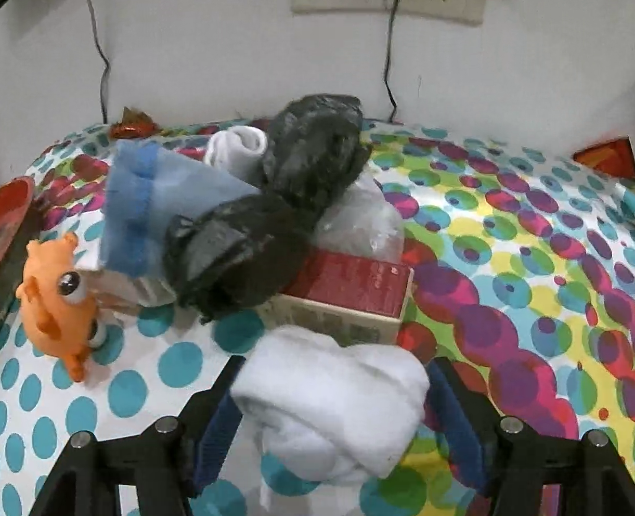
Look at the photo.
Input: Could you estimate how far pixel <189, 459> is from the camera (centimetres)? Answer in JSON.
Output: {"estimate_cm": 6.1}
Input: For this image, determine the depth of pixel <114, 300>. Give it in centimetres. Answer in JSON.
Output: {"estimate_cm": 15.3}
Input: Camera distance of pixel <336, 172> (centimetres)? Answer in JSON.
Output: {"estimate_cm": 13.1}
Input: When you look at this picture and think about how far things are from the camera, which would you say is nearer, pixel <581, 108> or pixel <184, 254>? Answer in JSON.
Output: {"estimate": "pixel <184, 254>"}
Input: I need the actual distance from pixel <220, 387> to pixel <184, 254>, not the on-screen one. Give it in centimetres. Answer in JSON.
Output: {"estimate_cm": 4.3}
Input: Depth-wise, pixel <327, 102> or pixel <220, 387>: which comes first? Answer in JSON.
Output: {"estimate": "pixel <220, 387>"}
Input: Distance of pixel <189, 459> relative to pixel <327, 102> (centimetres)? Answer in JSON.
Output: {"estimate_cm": 16.3}
